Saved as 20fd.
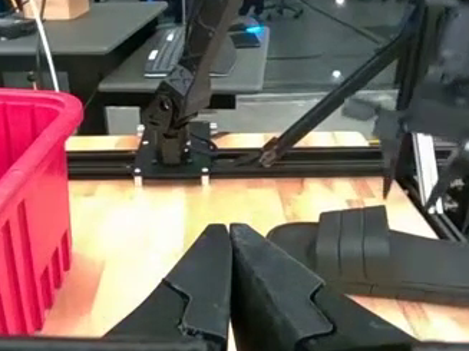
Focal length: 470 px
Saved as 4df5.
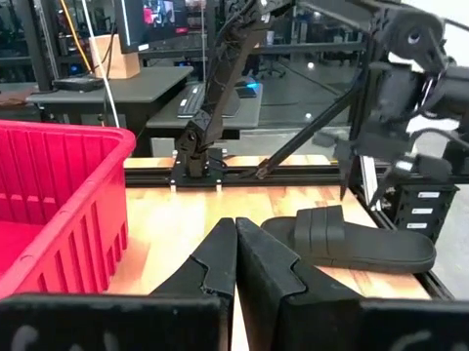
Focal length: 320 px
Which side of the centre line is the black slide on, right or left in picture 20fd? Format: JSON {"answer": "right"}
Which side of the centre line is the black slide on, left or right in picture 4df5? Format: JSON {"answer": "right"}
